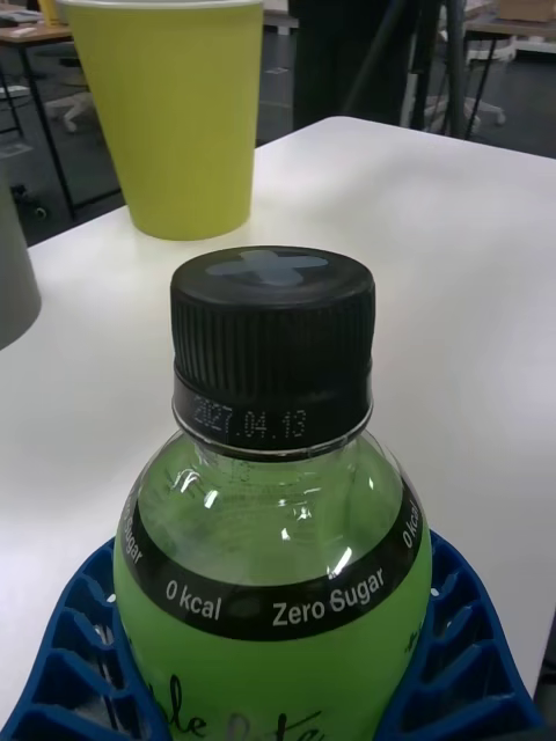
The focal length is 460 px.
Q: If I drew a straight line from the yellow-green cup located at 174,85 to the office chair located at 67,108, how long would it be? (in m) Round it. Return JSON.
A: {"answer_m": 3.46}
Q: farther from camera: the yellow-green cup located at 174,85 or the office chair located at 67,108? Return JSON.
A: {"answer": "office chair"}
